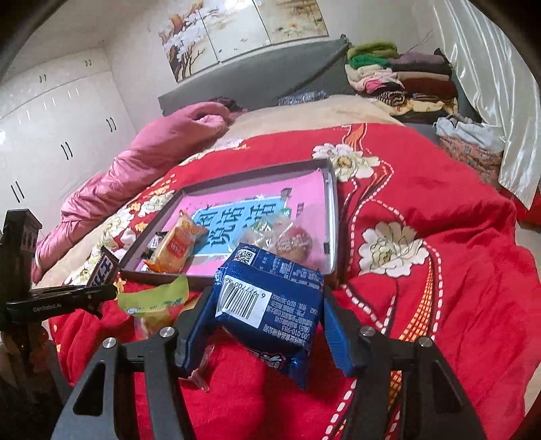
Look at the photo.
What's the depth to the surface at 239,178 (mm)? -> 371
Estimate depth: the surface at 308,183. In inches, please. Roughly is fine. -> 12
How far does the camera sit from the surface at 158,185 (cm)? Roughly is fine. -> 59
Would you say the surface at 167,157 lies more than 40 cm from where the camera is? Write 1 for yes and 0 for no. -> 1
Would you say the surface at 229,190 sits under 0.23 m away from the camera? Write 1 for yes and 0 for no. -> 0
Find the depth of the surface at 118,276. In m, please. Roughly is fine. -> 0.25
